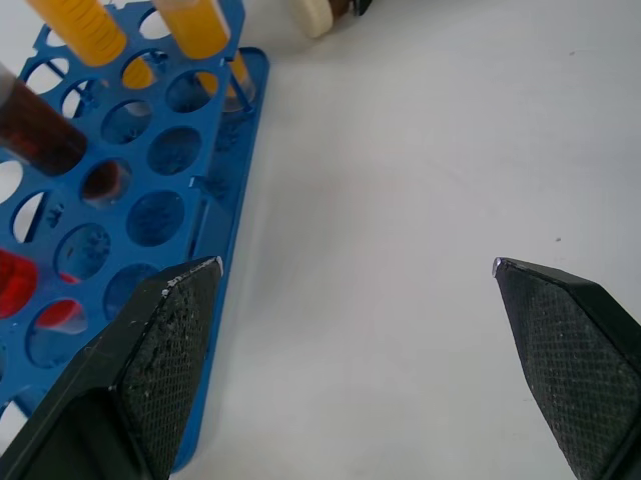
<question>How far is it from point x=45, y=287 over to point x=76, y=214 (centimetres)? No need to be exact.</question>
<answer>About 3 centimeters.</answer>
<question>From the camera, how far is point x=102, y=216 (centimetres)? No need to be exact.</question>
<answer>About 18 centimeters.</answer>
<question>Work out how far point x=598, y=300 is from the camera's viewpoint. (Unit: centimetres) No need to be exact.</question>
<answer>About 7 centimeters.</answer>
